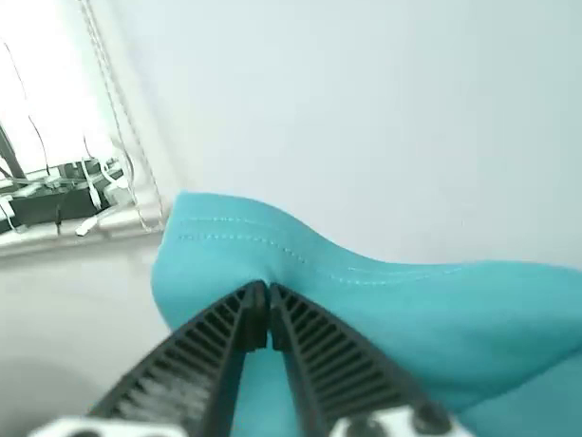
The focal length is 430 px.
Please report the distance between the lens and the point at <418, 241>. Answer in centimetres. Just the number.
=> 56.5
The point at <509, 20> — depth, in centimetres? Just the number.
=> 46.2
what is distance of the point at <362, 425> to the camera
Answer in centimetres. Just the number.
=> 7.4
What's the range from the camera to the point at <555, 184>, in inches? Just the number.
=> 20.0
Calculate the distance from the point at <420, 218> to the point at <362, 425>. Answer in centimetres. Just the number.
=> 50.6
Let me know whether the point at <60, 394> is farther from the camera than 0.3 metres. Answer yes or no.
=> yes
